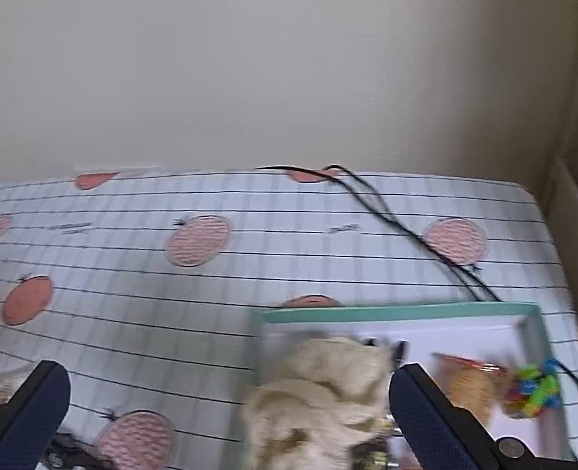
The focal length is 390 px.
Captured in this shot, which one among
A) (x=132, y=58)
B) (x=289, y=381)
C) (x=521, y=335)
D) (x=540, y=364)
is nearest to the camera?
(x=289, y=381)

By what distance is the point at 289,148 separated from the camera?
50.7 centimetres

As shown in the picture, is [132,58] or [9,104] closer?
[132,58]

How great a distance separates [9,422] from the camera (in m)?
0.061

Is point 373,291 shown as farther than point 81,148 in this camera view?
No

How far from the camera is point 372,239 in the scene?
0.365 meters

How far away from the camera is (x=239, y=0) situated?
36.9 centimetres

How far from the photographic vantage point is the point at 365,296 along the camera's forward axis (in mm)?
322

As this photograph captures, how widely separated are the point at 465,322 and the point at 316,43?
1.061ft

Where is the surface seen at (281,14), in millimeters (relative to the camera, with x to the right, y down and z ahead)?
(0, -244, 378)

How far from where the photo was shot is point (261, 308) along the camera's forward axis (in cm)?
31.9

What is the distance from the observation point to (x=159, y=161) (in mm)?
538

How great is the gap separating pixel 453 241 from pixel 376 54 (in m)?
0.221

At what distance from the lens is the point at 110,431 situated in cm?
24.5

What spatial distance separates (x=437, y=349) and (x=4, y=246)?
499 mm

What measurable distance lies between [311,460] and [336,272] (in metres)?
0.176

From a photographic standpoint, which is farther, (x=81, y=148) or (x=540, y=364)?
(x=81, y=148)

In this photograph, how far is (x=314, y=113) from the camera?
466mm

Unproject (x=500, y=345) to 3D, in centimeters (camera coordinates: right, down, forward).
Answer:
(17.4, 8.5, 27.1)

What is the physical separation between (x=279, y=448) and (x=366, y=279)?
168 millimetres

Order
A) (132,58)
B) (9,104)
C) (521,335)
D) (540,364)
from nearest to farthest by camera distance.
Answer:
(540,364), (521,335), (132,58), (9,104)

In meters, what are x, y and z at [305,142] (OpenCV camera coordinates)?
(0.024, -0.121, 0.497)

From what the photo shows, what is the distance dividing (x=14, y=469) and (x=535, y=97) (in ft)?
1.823
